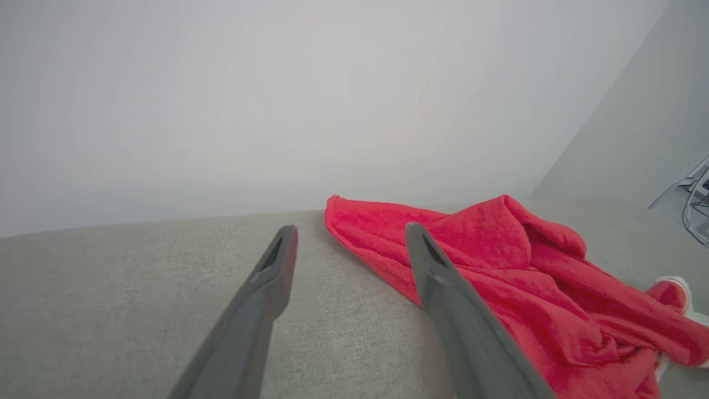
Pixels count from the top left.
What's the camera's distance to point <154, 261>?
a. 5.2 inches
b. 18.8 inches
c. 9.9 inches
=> c. 9.9 inches
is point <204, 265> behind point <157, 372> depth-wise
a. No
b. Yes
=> b. Yes
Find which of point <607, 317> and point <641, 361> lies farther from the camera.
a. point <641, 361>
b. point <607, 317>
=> b. point <607, 317>
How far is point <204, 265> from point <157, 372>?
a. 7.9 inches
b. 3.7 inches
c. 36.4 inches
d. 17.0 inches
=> b. 3.7 inches
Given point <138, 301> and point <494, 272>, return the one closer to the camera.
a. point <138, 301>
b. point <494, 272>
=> a. point <138, 301>
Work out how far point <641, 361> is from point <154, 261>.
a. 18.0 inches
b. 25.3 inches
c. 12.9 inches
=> a. 18.0 inches
